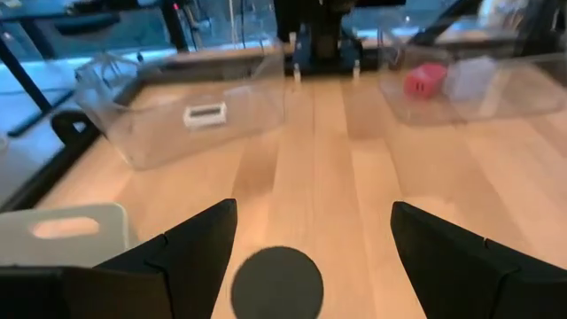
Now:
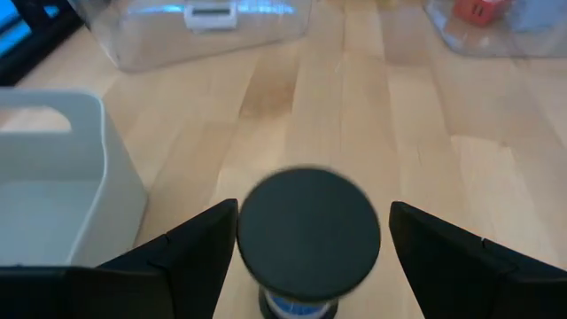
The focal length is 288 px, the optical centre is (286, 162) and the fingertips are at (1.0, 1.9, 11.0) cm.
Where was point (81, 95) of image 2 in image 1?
[109, 206]
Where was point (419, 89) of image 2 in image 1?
[377, 158]
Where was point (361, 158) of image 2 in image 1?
[331, 223]
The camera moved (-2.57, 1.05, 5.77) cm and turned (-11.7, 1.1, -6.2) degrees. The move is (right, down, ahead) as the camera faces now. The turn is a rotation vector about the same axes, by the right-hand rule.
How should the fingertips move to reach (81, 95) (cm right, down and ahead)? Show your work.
Match in image 1: (109, 206)
Lens distortion: small
Corrected for the turn = (109, 206) rotated by (11.7, -1.1, 6.2) degrees = (101, 127)
Shift in y = 127 - 95 = 32 px
Pixels from centre = 127 - 162 = -35 px
Depth = (focal length × move down - pixels from centre × move ahead) / shift = (288 × 1.05 - (-35) × 5.77) / 32 = (302.4 - (-201.95)) / 32 = 504.35 / 32 = 15.8 cm
Right of the camera ≈ -11.4 cm
Down from the camera ≈ -3.7 cm
Offset = (right, down, depth) - fingertips = (-11.4, -3.7, 15.8) - (1.0, 1.9, 11.0) = (-12.4, -5.6, 4.8) cm
Between the fingers? no
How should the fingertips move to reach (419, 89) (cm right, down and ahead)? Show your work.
Match in image 1: (377, 158)
Lens distortion: small
Corrected for the turn = (377, 158) rotated by (11.7, -1.1, 6.2) degrees = (376, 108)
Shift in x = 376 - 419 = -43 px
Pixels from centre = 376 - 286 = 90 px
Depth = (focal length × move right - pixels from centre × move ahead) / shift = (288 × (-2.57) - 90 × 5.77) / (-43) = (-740.16 - 519.3) / (-43) = -1259.46 / (-43) = 29.3 cm
Right of the camera ≈ 13.7 cm
Down from the camera ≈ -7.5 cm
Offset = (right, down, depth) - fingertips = (13.7, -7.5, 29.3) - (1.0, 1.9, 11.0) = (12.7, -9.4, 18.3) cm
Between the fingers? no
